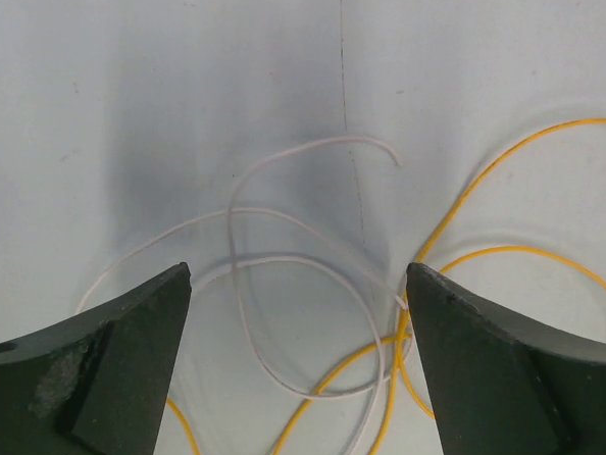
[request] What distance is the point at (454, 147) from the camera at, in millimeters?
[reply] 165 millimeters
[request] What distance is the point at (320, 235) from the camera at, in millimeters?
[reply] 165 millimeters
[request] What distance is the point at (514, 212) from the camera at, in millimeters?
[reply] 168 millimeters
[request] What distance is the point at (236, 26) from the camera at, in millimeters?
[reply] 158 millimeters
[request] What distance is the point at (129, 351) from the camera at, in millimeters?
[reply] 97 millimeters
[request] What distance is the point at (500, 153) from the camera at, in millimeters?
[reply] 166 millimeters
